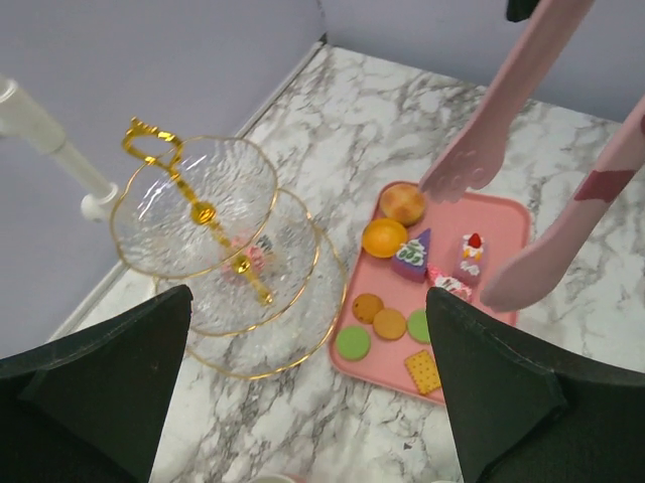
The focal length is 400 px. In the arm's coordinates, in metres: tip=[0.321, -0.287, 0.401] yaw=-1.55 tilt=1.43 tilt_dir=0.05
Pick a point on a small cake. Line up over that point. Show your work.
Small cake: at (401, 203)
Where the gripper would land: (372, 428)
Gap right in the image ~ 0.063 m
Gap up in the image ~ 0.289 m
Image right, in the arm's axes = (cos(yaw), sin(yaw)) = (cos(-1.55), sin(-1.55)) = (0.021, -1.000)
Image up, in the arm's axes = (-sin(yaw), cos(yaw)) = (1.000, 0.021)
Move = gap right * image right + gap up * image up = 0.063 * (0.021, -1.000) + 0.289 * (1.000, 0.021) = (0.290, -0.057) m
Goal = tip + move = (0.321, -0.287) + (0.290, -0.057) = (0.611, -0.344) m
Length of the move = sqrt(0.290**2 + (-0.057)**2) = 0.296 m
Already lined up (within 0.02 m)? 0.296 >= 0.02, so no
